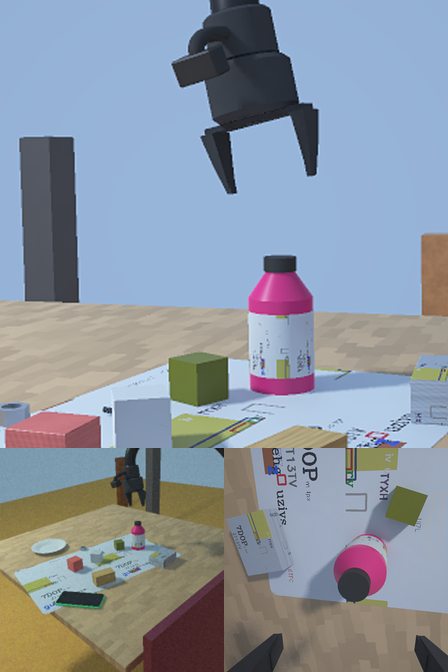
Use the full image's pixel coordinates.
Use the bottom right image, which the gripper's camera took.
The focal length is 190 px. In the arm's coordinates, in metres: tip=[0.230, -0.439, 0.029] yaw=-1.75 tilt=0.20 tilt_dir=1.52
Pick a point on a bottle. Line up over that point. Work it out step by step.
Bottle: at (361, 567)
Going straight down, the gripper lands at: (363, 591)
Offset right in the picture ≈ -0.004 m
Offset up in the picture ≈ 0.018 m
Picture right, in the arm's axes = (cos(yaw), sin(yaw)) = (cos(-1.75), sin(-1.75)) = (-0.178, -0.984)
Picture up, in the arm's axes = (-sin(yaw), cos(yaw)) = (0.984, -0.178)
Move = offset right * picture right + offset up * picture up = -0.004 * (-0.178, -0.984) + 0.018 * (0.984, -0.178) = (0.018, 0.001) m
Target = tip + move = (0.230, -0.439) + (0.018, 0.001) = (0.248, -0.438) m
Length of the move = sqrt(0.018^2 + 0.001^2) = 0.018 m
Lined up before moving (within 0.02 m)? 0.018 < 0.02, so yes
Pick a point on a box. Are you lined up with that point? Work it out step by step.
Box: at (261, 541)
Going straight down, the gripper lands at: (363, 591)
Offset right in the picture ≈ -0.162 m
Offset up in the picture ≈ 0.021 m
Picture right, in the arm's axes = (cos(yaw), sin(yaw)) = (cos(-1.75), sin(-1.75)) = (-0.178, -0.984)
Picture up, in the arm's axes = (-sin(yaw), cos(yaw)) = (0.984, -0.178)
Move = offset right * picture right + offset up * picture up = -0.162 * (-0.178, -0.984) + 0.021 * (0.984, -0.178) = (0.050, 0.156) m
Target = tip + move = (0.230, -0.439) + (0.050, 0.156) = (0.280, -0.283) m
Length of the move = sqrt(0.050^2 + 0.156^2) = 0.164 m
Lined up (within 0.02 m)? 0.164 >= 0.02, so no
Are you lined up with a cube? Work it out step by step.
Cube: at (406, 505)
Going straight down, the gripper lands at: (363, 591)
Offset right in the picture ≈ 0.037 m
Offset up in the picture ≈ 0.075 m
Picture right, in the arm's axes = (cos(yaw), sin(yaw)) = (cos(-1.75), sin(-1.75)) = (-0.178, -0.984)
Picture up, in the arm's axes = (-sin(yaw), cos(yaw)) = (0.984, -0.178)
Move = offset right * picture right + offset up * picture up = 0.037 * (-0.178, -0.984) + 0.075 * (0.984, -0.178) = (0.067, -0.050) m
Target = tip + move = (0.230, -0.439) + (0.067, -0.050) = (0.297, -0.489) m
Length of the move = sqrt(0.067^2 + (-0.050)^2) = 0.084 m
Lined up (within 0.02 m)? 0.084 >= 0.02, so no
